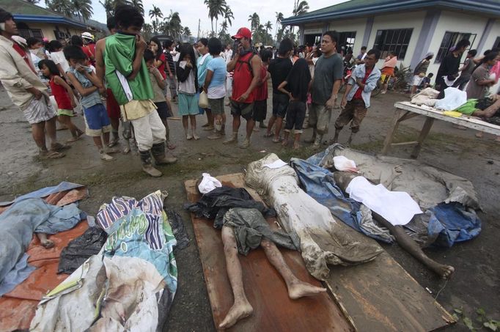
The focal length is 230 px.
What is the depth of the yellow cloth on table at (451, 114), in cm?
321.9
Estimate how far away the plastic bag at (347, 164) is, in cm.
350.6
